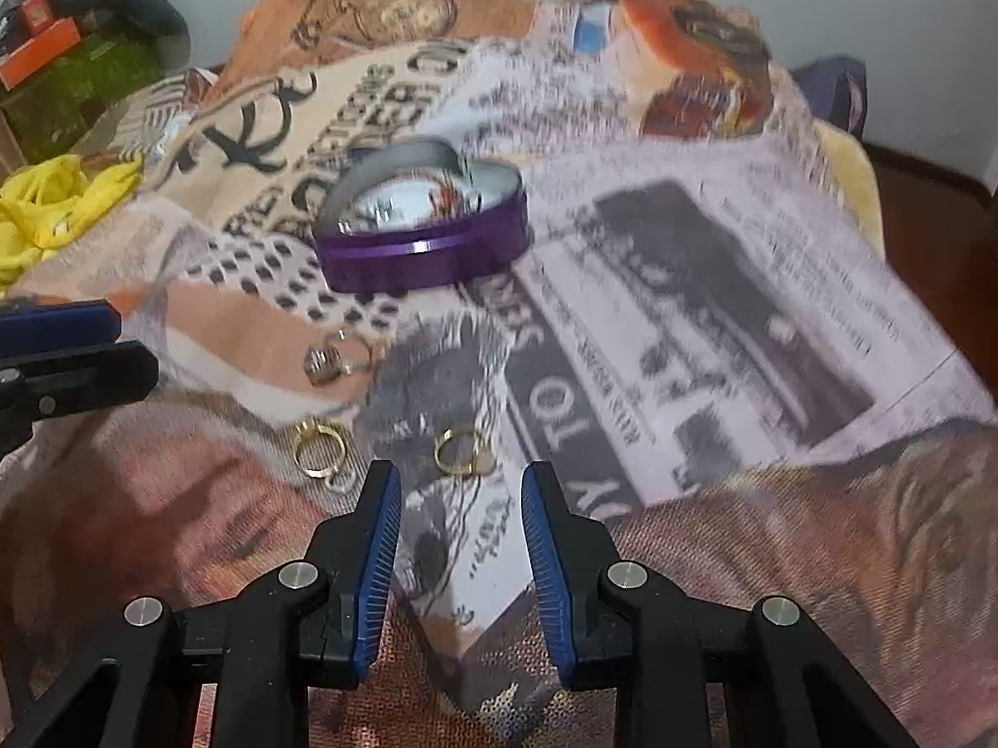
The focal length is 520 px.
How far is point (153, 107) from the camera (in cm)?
89.9
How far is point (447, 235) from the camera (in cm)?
21.6
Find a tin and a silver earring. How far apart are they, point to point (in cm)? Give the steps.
Tin: pixel (421, 265), depth ≈ 22.4 cm
Silver earring: pixel (325, 364), depth ≈ 20.5 cm
Offset across the image ≈ 5.7 cm
Depth offset = 22.4 − 20.5 = 1.9 cm
Straight-line distance = √(offset across the image² + depth offset²) = √(5.7² + 1.9²) = 6.0 cm
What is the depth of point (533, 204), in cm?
26.9
